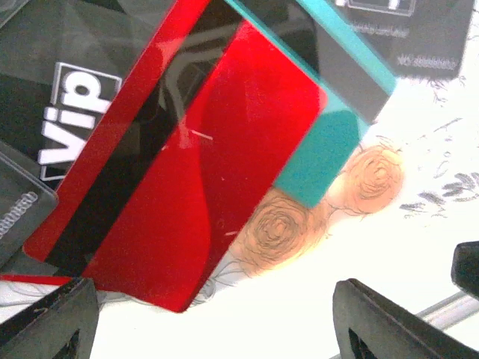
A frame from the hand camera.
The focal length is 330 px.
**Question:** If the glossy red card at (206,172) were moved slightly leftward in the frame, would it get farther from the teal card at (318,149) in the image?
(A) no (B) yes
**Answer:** B

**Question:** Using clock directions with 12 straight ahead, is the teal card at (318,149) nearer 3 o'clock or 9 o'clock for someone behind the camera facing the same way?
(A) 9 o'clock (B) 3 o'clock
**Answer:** B

